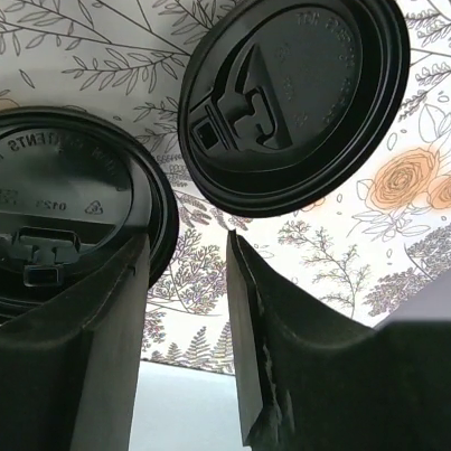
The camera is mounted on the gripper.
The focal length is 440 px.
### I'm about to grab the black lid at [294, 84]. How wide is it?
0.092 m

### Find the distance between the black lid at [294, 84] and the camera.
0.165 m

